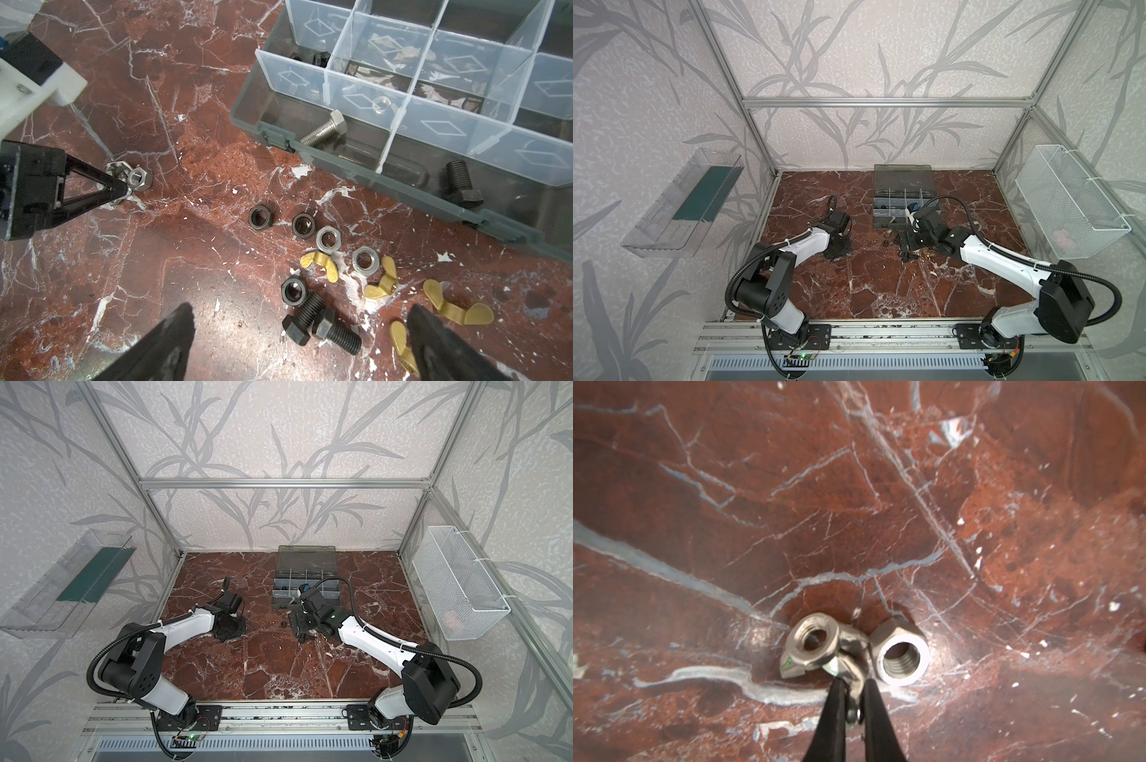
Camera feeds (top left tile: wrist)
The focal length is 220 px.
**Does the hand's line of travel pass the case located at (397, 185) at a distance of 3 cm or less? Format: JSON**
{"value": false}

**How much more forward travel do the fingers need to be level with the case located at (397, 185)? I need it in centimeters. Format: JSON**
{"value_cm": 9.2}

